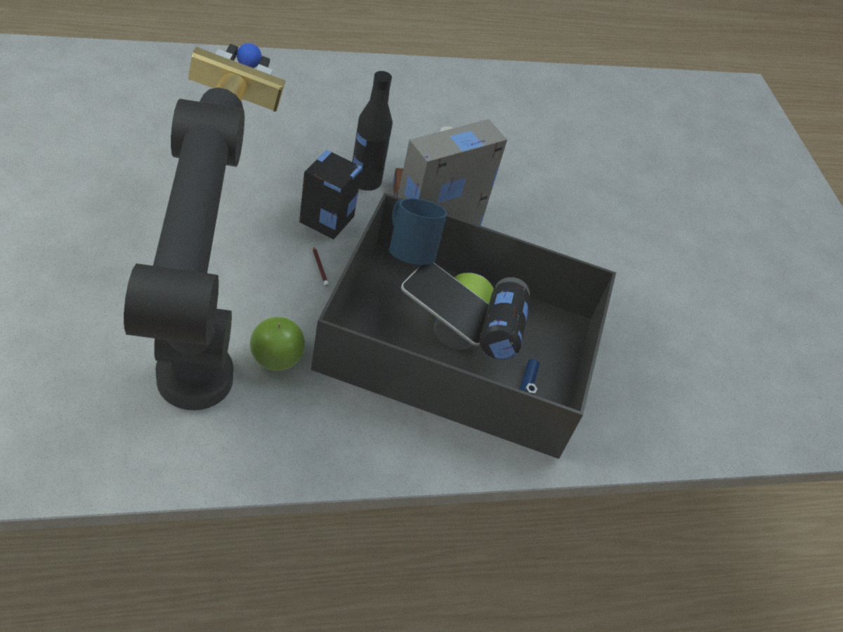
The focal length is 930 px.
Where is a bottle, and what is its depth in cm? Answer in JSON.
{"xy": [374, 133], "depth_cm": 159.7}
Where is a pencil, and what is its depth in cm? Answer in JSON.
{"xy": [320, 267], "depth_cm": 154.9}
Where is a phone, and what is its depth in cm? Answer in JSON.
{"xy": [447, 300], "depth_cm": 143.9}
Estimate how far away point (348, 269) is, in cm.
140.8
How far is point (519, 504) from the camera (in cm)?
210.9
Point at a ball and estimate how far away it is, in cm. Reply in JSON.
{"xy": [249, 55], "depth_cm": 147.3}
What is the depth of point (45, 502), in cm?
121.4
